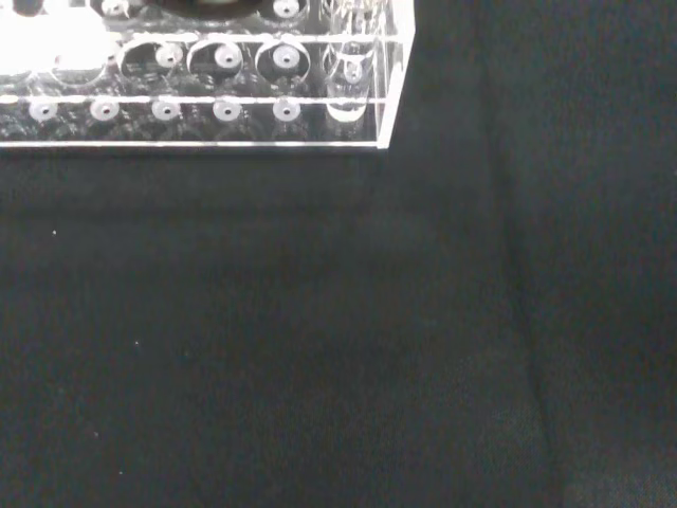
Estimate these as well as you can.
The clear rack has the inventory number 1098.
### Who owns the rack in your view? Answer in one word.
Unknown

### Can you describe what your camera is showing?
A clear rack with rows of round holes sits at the top left on a dark, cloth-like surface that is otherwise mostly empty.

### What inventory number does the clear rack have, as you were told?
The clear rack's inventory number is 1098.

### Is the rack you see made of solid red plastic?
No, the rack is clear and see-through, not red.

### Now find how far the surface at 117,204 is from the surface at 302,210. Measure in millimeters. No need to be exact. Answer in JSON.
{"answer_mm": 71}

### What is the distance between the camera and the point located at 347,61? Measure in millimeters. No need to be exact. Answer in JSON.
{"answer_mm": 264}

